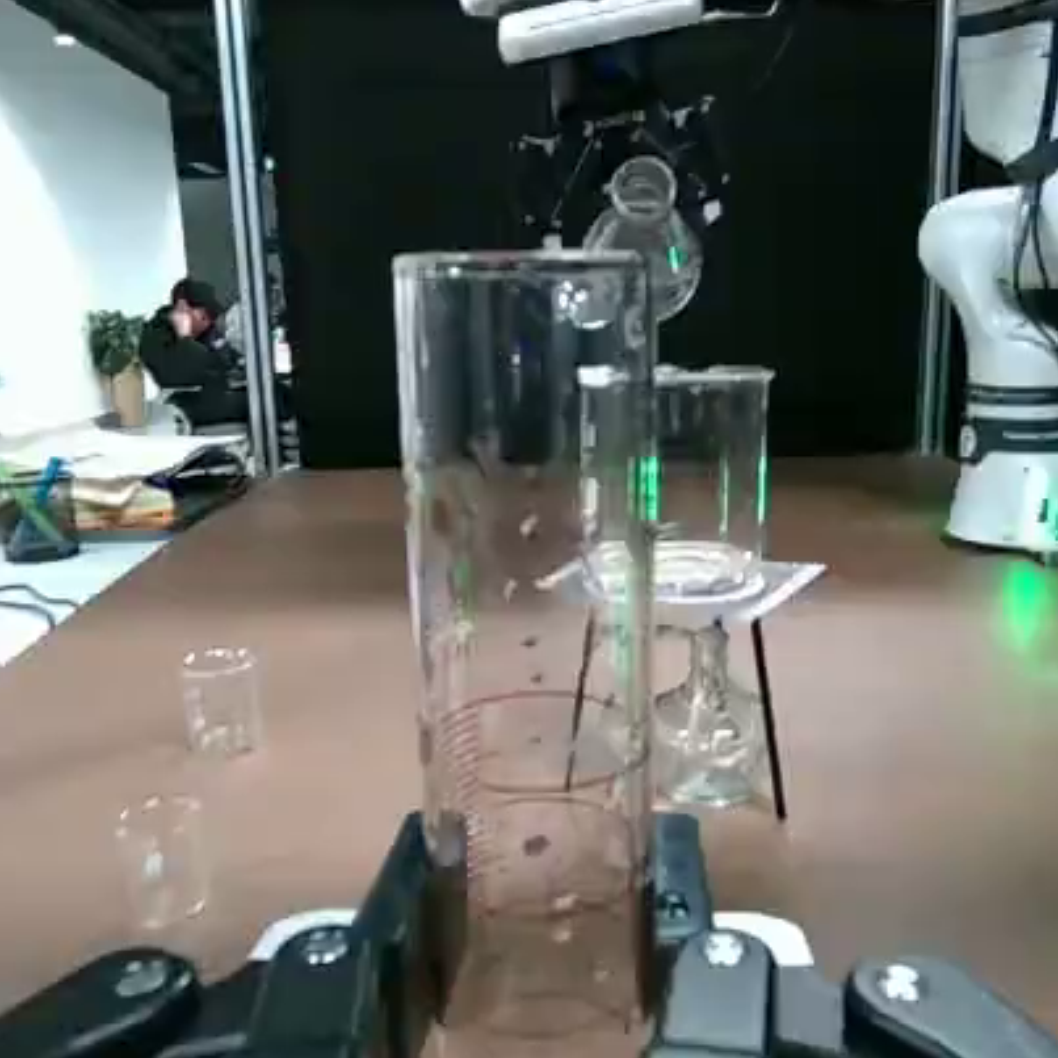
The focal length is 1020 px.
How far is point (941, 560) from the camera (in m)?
1.106
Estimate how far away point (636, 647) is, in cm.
12.7
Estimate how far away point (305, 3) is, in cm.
155.6
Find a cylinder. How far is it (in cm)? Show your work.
Location: (526, 486)
Opposite edges: (422, 704), (650, 694)
Size in the image = sqrt((650 - 422)**2 + (704 - 694)**2) = 228 px
Real size ~ 2.9 cm
Distance from the camera = focal length * real size / size in the image = 1020 * 2.9 / 228 = 13.0 cm
